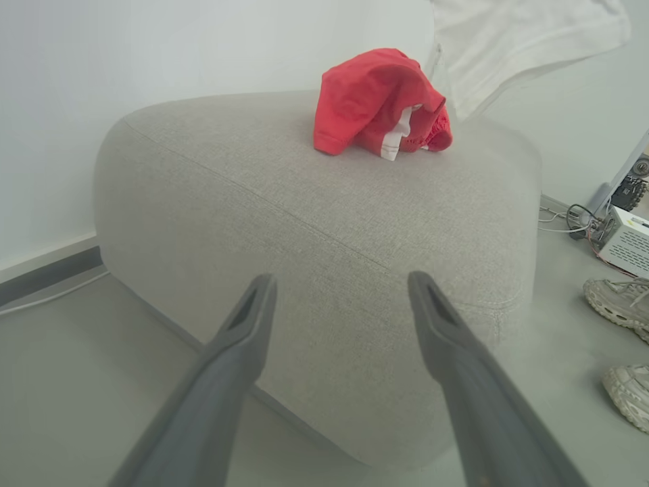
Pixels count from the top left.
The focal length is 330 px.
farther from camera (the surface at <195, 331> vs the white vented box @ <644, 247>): The white vented box @ <644, 247>.
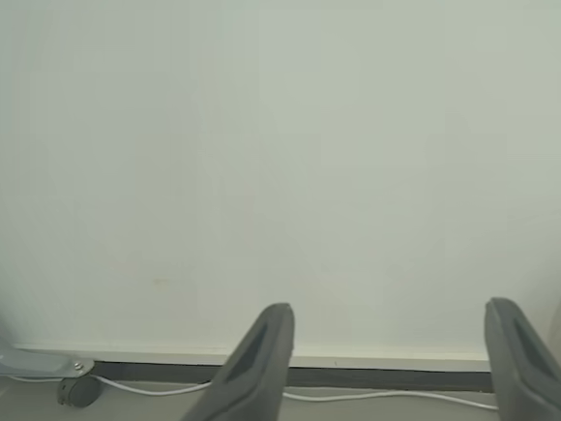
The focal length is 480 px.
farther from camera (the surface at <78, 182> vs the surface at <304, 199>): The surface at <78, 182>.
